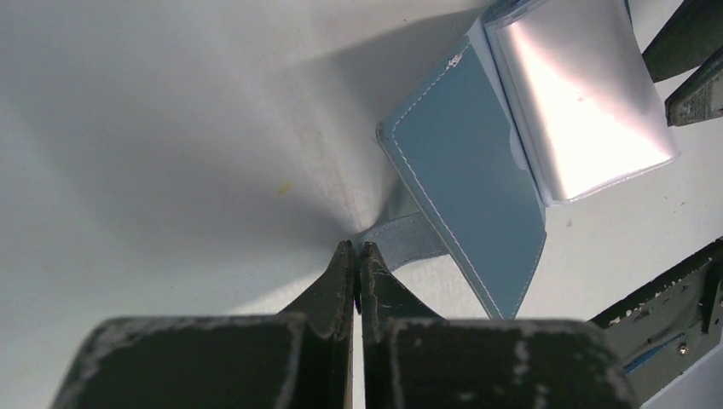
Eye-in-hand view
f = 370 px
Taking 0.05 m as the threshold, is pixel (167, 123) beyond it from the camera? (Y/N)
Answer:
Y.
